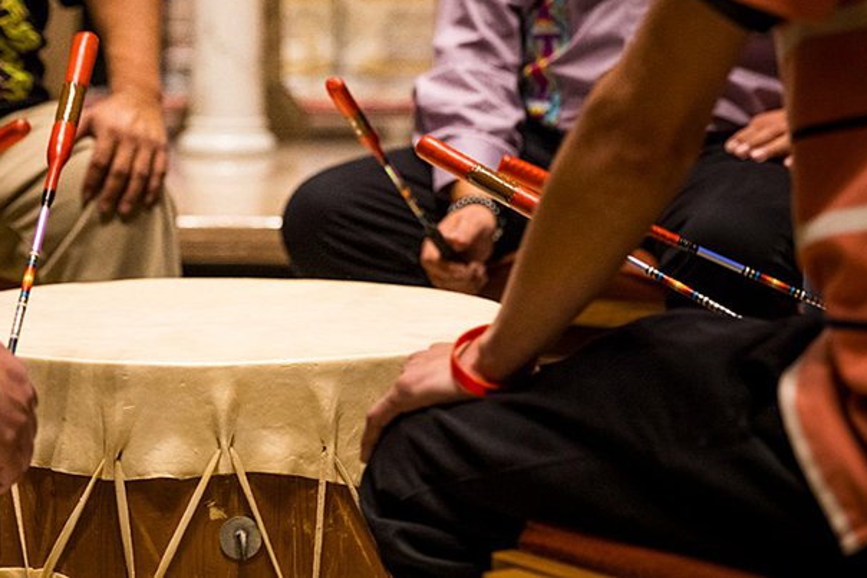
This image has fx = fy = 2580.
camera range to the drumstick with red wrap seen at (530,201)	2.6 metres.
